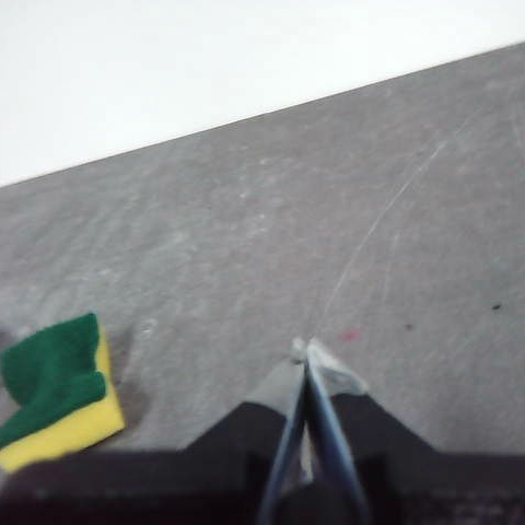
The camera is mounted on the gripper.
Tool tip moves 0.09 metres along its heading. Still short of the sponge located at (56, 387) afterwards?
a) No
b) Yes
Answer: b
is the sponge located at (56, 387) on the gripper's right side
a) No
b) Yes
Answer: a
Up-down offset from the TCP line to the sponge located at (56, 387), per the wrist camera?
a) down by 0.101 metres
b) up by 0.101 metres
Answer: a
